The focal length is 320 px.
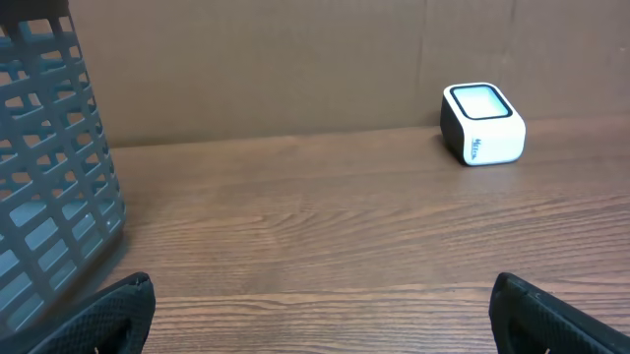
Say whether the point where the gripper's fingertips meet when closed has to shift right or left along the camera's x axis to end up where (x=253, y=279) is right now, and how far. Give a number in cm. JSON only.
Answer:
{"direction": "left", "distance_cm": 6.2}

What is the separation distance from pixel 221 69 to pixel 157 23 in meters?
0.128

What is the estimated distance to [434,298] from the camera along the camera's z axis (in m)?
0.282

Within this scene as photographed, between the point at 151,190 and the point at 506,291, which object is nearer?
the point at 506,291

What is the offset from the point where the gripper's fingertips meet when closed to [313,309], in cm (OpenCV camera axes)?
(-0.2, 8.3, 18.8)

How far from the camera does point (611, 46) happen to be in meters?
0.537

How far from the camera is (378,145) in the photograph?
55.9cm

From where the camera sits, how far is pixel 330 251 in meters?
0.344

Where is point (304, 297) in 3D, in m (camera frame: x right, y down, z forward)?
(-0.011, 0.111, 0.296)

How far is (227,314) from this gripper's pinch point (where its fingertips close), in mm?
225

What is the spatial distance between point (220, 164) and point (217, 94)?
0.516ft

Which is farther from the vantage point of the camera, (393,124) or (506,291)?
(393,124)

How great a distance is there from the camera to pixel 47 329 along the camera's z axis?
2.47 inches

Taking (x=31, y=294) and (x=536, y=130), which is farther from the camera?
(x=536, y=130)

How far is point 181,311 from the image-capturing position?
0.292 meters

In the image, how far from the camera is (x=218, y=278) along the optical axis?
12.72 inches

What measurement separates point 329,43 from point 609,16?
0.455 metres

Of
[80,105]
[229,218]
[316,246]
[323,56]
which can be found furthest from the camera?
[323,56]

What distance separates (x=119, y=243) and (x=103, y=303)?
32.6 centimetres

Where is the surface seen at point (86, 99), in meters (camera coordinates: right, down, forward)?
(-0.209, -0.071, 0.287)

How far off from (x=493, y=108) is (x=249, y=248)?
0.400 metres

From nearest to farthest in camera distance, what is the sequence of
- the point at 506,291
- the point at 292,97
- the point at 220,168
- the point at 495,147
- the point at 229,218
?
the point at 506,291 < the point at 229,218 < the point at 495,147 < the point at 220,168 < the point at 292,97

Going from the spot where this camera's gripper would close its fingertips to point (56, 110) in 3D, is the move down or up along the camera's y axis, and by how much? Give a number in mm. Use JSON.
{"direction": "up", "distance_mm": 88}

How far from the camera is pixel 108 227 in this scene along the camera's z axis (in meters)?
0.325

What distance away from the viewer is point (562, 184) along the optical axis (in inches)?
16.34

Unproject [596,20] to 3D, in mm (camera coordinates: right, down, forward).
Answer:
(457, -258, 518)

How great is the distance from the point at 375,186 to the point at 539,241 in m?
0.198
